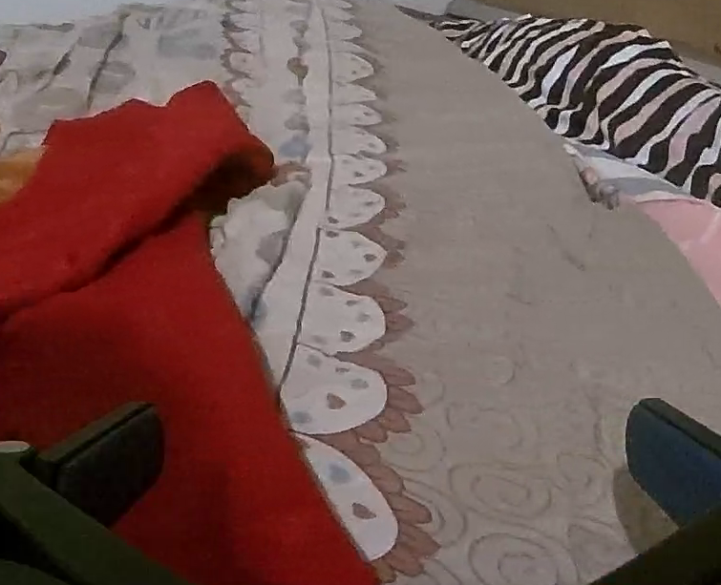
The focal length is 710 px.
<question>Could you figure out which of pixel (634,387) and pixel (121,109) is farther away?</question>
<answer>pixel (121,109)</answer>
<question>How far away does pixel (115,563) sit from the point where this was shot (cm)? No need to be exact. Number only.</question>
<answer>7</answer>
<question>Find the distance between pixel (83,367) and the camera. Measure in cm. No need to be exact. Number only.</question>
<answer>26</answer>
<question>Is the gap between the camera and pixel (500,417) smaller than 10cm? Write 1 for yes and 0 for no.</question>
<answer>0</answer>
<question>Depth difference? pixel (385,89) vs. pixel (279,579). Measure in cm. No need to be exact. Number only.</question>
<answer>38</answer>
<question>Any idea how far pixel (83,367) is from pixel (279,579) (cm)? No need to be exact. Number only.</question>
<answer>14</answer>
